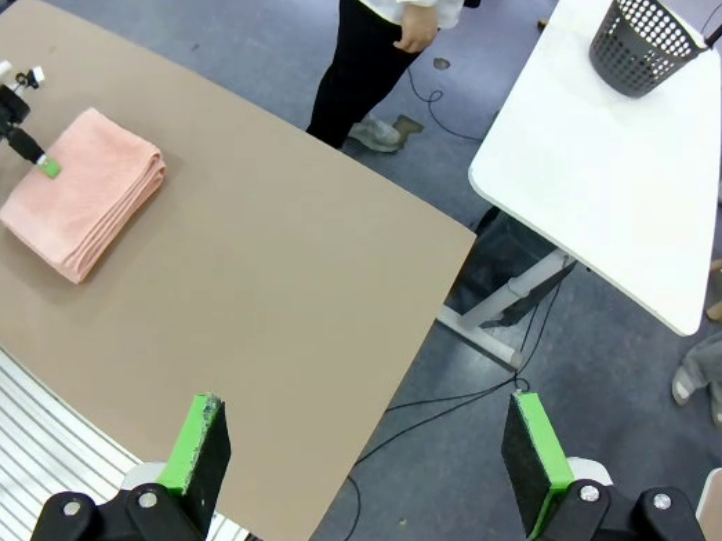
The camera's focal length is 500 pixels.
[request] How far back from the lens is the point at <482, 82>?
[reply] 2.16 m
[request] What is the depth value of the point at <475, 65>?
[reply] 2.19 m
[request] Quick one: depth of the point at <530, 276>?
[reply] 1.24 m
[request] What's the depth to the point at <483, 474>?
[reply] 1.59 m
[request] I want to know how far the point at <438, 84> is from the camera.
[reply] 2.10 m
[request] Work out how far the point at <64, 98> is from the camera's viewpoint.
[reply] 0.81 m
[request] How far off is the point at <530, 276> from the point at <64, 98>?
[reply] 1.15 m
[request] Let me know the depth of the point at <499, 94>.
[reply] 2.15 m
